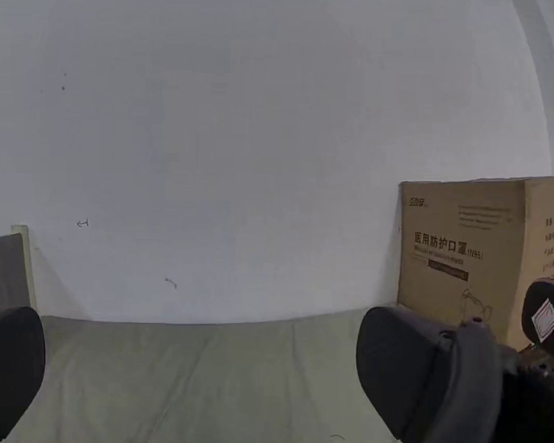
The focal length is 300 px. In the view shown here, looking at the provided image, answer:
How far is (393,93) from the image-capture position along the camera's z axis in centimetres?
112.9

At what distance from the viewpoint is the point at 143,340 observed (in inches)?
34.50

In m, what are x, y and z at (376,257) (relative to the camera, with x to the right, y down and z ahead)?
(0.407, 0.153, 1.190)

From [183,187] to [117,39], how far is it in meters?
0.650

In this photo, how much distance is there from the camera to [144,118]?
0.934 m

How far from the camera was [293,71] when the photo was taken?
1.030 m

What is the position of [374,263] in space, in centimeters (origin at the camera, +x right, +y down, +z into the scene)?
(40.4, 17.8, 119.3)

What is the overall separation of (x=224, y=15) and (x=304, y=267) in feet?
3.346

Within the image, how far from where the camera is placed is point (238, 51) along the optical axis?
97.7 centimetres

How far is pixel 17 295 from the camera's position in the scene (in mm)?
775

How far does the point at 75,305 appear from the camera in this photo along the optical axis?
0.957 metres

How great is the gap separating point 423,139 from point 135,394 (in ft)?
4.465

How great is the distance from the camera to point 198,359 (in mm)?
806

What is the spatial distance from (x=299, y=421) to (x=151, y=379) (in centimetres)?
38.8

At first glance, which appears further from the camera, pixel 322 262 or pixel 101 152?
pixel 322 262

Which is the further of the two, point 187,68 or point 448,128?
point 448,128

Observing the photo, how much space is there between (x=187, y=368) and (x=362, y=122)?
1046 mm

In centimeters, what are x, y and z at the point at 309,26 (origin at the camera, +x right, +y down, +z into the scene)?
(17.3, -76.2, 102.4)

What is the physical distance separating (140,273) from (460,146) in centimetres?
148.1

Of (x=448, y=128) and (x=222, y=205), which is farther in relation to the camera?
(x=448, y=128)

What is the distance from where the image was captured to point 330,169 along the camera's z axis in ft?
3.619
